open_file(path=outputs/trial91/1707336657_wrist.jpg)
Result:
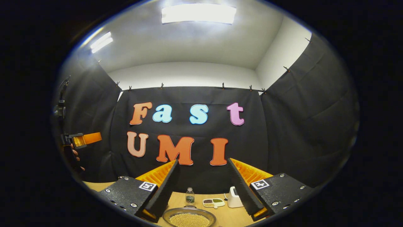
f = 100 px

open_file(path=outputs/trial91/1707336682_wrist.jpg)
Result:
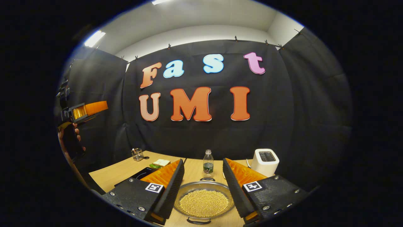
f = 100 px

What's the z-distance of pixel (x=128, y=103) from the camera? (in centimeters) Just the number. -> 89.6
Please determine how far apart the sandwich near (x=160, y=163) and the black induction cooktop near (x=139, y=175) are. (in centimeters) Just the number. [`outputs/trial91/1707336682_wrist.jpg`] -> 18.9
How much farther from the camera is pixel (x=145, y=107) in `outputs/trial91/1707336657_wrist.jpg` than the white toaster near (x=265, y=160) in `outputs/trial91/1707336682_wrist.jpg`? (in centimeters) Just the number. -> 64.5
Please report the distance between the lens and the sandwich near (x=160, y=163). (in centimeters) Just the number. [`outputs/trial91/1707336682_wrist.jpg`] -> 54.5
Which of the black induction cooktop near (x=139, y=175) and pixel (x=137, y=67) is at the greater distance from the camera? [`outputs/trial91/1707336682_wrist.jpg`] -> pixel (x=137, y=67)
